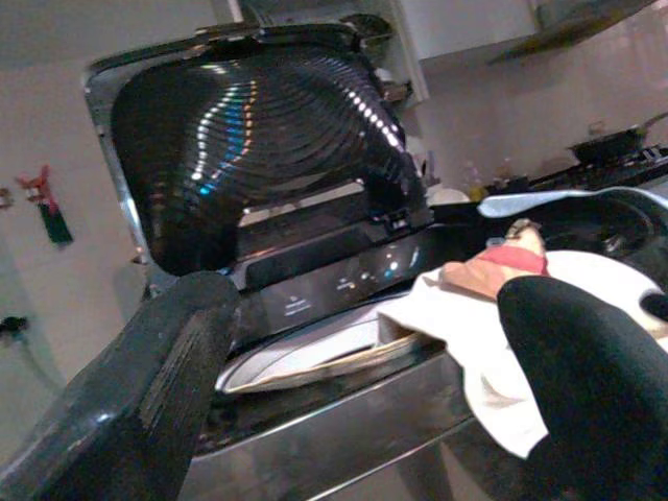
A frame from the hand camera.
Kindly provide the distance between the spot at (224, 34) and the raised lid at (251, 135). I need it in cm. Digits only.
20.3
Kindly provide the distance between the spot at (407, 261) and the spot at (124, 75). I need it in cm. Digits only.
56.4
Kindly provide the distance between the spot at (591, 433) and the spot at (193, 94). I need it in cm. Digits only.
70.0
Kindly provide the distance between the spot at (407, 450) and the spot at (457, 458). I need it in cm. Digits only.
4.1
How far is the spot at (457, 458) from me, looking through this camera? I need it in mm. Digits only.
308
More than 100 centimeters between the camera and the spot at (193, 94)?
No
